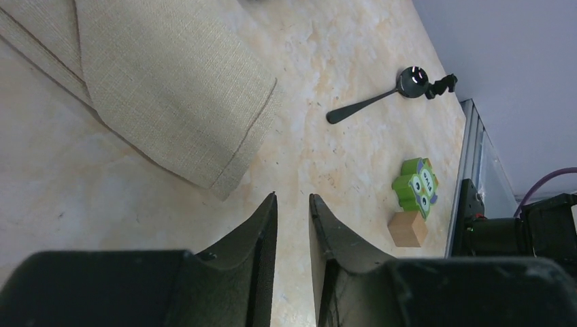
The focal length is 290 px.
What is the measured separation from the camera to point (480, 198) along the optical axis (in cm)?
46.2

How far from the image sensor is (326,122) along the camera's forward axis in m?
0.25

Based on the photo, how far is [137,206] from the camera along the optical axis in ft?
0.45

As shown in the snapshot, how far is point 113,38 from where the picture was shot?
0.13 metres

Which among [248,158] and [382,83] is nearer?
[248,158]

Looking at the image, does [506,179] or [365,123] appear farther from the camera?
[506,179]

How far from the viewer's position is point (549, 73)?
1.648ft

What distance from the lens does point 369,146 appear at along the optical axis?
289mm

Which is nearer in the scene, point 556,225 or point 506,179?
point 556,225

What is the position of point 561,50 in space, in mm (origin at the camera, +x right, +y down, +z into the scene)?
(436, -184, 473)

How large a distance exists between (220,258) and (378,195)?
0.773 feet

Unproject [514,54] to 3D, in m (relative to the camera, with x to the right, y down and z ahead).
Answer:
(0.383, -0.189, 0.504)

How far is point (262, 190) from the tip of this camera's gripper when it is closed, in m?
0.04

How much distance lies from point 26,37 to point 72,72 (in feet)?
0.06

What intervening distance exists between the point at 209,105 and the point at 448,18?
0.52 metres

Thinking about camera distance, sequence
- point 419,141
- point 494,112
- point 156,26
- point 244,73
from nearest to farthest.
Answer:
point 156,26 → point 244,73 → point 419,141 → point 494,112

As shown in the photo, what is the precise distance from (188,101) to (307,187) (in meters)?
0.11

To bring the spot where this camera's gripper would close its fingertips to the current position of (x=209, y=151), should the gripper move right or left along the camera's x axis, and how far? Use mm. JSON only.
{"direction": "left", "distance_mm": 44}

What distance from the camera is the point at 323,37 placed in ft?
0.89

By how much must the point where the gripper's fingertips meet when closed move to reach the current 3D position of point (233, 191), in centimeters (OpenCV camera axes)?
(-3.5, -0.3, 2.3)

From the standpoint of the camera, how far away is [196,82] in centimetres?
15.3

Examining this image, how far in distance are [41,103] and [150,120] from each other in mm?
41

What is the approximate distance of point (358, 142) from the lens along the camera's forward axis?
27.8 cm

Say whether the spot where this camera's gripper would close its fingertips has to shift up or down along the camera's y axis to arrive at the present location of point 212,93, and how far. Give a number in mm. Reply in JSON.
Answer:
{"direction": "up", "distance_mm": 57}

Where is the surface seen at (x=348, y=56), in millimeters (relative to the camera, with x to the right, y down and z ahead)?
(55, -107, 293)

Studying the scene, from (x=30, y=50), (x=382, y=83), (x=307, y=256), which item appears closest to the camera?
(x=30, y=50)

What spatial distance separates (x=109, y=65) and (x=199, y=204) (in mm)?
78
